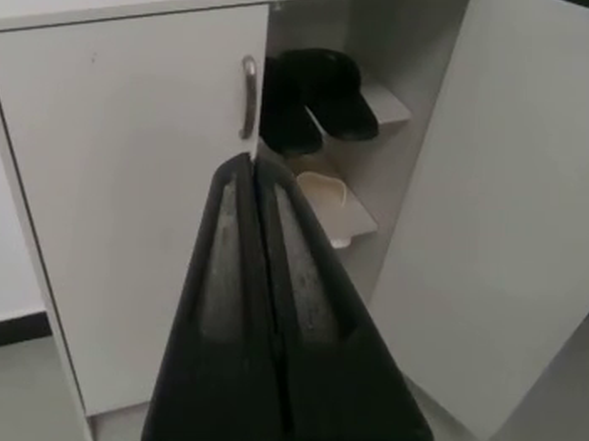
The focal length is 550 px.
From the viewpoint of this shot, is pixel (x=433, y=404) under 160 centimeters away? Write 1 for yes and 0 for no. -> 1
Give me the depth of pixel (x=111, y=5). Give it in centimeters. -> It's about 39.5 centimeters away.
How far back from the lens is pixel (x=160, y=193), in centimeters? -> Depth: 54.2 centimeters.
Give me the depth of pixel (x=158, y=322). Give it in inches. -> 27.1 inches from the camera.
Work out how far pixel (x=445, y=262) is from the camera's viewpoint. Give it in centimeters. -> Around 76.0 centimeters.
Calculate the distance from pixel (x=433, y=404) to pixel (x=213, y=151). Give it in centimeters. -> I'd say 72.5 centimeters.
